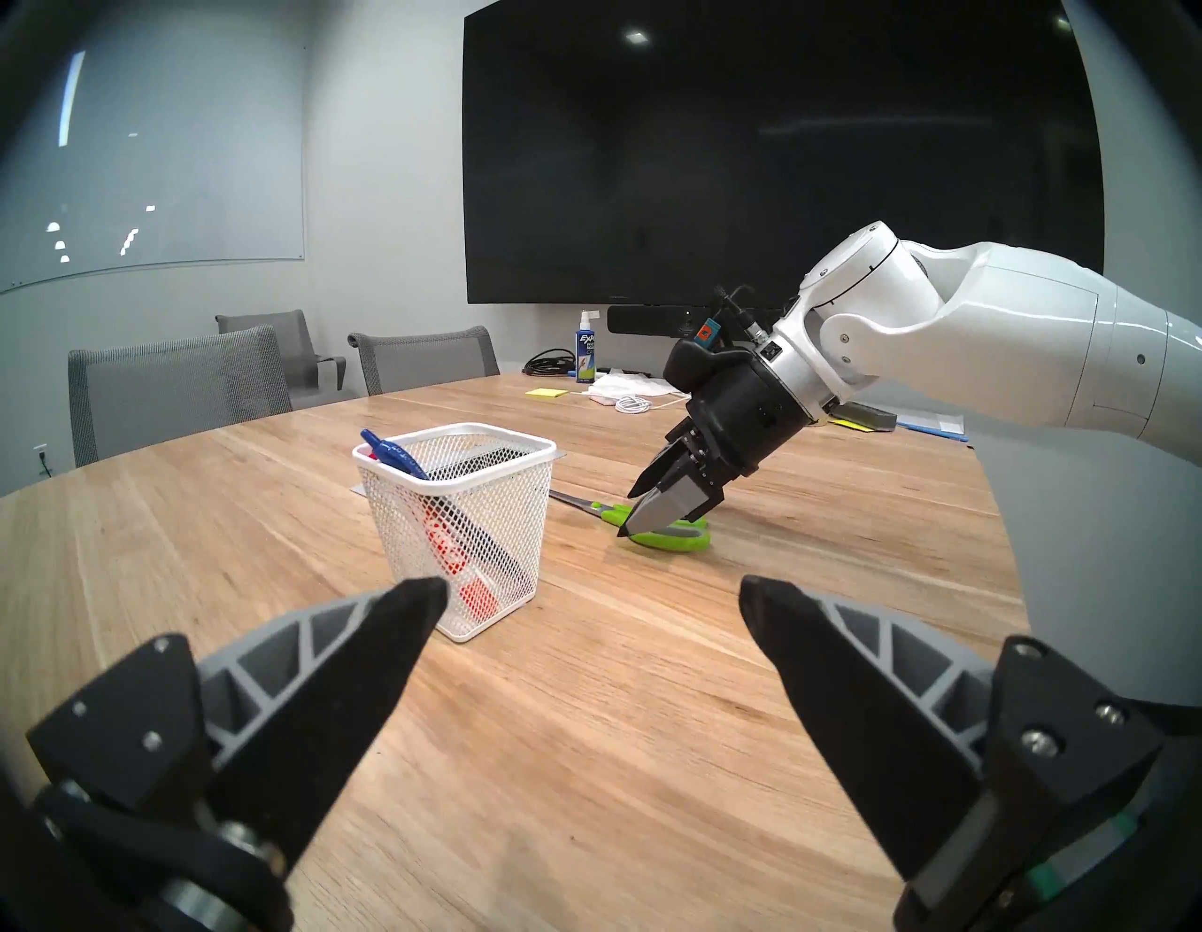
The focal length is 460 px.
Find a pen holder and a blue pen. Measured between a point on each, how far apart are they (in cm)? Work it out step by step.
Pen holder: pixel (465, 525), depth: about 23.8 cm
Blue pen: pixel (390, 454), depth: about 23.9 cm
Offset across the image: about 5.6 cm
Depth offset = 23.9 - 23.8 = 0.1 cm
Distance = sqrt(offset across the image^2 + depth offset^2) = sqrt(5.6^2 + 0.1^2) = 5.6 cm
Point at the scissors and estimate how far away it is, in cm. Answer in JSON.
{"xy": [682, 535], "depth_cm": 37.7}
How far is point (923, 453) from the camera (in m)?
0.676
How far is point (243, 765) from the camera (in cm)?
4.9
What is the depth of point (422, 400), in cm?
96.6
